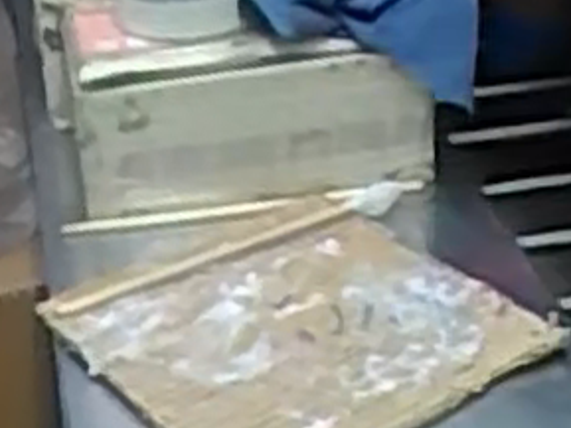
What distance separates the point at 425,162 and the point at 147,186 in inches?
5.97

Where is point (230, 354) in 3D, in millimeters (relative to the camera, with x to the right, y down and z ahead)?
(-25, 64, 657)

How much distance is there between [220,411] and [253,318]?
0.221 ft

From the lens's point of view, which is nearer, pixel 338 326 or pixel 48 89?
pixel 338 326

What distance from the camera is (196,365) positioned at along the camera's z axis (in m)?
0.650

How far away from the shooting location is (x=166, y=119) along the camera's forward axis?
0.756 m

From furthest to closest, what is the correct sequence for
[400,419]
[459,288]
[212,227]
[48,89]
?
1. [48,89]
2. [212,227]
3. [459,288]
4. [400,419]

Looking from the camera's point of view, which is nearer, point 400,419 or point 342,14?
point 400,419

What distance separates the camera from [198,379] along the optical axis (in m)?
0.642

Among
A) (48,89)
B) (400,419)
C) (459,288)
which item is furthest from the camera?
(48,89)

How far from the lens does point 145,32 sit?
764 mm

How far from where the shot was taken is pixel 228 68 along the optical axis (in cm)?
73.9

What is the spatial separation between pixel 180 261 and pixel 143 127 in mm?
76

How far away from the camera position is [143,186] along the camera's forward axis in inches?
30.09

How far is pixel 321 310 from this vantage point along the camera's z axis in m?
0.679

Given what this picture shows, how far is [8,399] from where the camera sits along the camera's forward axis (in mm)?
886

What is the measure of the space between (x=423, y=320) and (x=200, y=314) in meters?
0.105

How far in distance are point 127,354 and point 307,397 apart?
0.294 ft

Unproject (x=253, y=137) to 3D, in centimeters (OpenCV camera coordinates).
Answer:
(-1.7, -4.1, 75.9)

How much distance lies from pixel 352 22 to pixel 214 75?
8.1 cm

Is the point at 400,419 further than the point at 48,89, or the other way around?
the point at 48,89

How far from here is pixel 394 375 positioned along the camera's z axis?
2.106 ft

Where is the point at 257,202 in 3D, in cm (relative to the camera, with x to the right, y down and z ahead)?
(-1.5, -0.6, 76.9)
